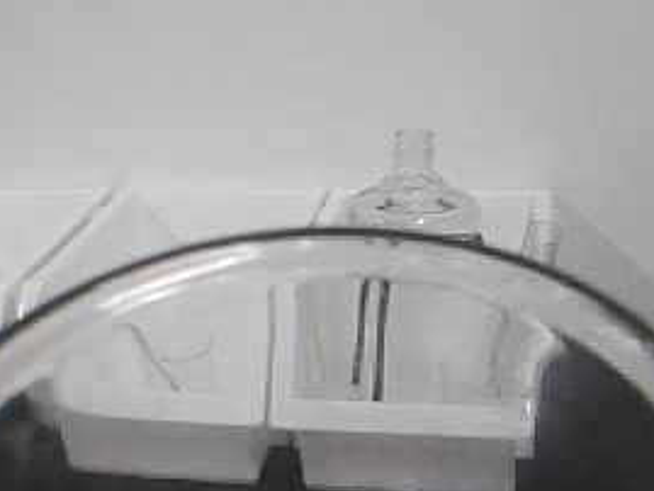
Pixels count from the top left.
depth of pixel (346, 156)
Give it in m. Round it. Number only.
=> 0.86
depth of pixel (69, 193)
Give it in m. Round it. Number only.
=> 0.90
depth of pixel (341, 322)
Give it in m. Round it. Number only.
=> 0.13
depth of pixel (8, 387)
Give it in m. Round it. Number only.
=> 0.12
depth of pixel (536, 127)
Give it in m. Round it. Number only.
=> 0.83
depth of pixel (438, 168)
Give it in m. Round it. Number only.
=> 0.85
